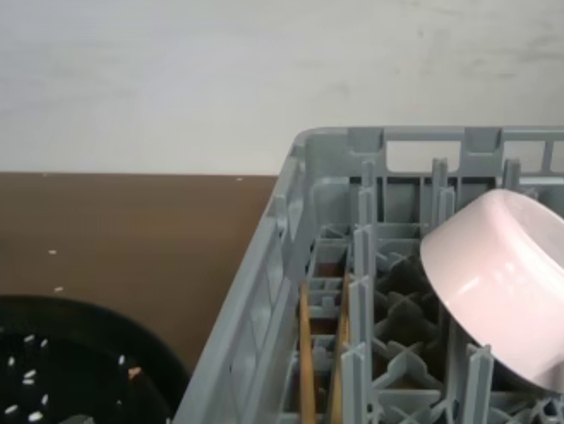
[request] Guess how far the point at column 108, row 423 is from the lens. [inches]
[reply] Around 12.9 inches.
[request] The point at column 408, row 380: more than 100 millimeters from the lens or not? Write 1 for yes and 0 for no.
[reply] 1
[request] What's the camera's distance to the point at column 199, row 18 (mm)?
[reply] 596 millimeters or so.
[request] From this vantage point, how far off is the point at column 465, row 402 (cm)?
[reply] 22.9 centimeters, roughly.
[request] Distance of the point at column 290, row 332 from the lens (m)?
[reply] Roughly 0.347 meters.
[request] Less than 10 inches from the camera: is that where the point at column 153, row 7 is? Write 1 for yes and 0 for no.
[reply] 0
